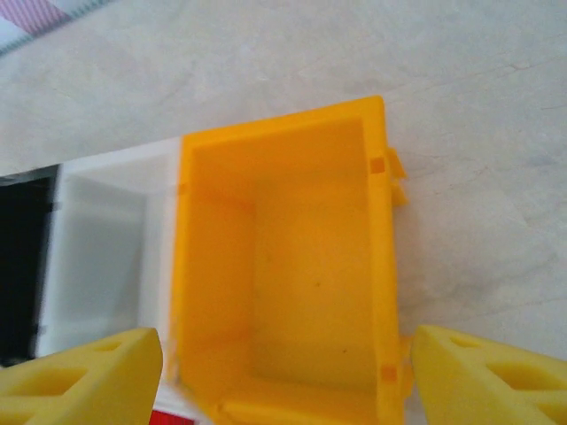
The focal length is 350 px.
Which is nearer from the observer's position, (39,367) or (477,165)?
(39,367)

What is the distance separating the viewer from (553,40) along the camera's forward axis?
0.661 feet

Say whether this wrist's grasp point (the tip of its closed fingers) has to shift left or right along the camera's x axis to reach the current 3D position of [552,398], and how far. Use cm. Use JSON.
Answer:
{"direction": "right", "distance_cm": 4.4}

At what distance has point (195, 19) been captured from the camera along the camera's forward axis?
340 millimetres

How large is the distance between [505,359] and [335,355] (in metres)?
0.166

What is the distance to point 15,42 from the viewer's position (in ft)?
1.694

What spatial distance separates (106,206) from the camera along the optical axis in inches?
11.32

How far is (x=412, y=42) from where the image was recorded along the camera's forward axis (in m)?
0.239

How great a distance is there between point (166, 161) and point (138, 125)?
0.508ft

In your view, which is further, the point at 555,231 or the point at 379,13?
the point at 379,13

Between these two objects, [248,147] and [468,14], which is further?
[468,14]

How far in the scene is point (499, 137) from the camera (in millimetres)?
206

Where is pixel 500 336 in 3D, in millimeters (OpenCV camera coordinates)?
(122, 67, 190)

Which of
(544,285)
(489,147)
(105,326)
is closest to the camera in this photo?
(544,285)

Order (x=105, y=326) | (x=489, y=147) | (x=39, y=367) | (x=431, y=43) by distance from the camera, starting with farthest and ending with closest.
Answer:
(x=105, y=326) → (x=431, y=43) → (x=489, y=147) → (x=39, y=367)

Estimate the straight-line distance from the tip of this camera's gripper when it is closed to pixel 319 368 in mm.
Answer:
152

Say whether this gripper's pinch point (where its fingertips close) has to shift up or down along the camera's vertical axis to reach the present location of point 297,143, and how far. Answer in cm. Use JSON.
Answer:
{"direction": "up", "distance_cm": 7.4}

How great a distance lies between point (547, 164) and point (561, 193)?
1.8 cm

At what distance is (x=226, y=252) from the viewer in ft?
0.749

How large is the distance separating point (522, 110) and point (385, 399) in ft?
0.592

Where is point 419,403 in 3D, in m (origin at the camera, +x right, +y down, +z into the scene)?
(0.082, 0.111, 0.202)

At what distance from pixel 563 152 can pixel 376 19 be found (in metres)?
0.151

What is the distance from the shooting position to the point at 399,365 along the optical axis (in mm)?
141

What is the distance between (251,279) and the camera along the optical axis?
0.831ft

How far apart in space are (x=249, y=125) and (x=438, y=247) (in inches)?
5.29

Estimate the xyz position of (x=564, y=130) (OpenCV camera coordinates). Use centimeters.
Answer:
(15.9, -4.6, 19.2)

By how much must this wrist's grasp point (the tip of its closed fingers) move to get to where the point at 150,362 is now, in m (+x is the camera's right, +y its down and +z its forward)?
(-0.034, 0.002, -0.006)
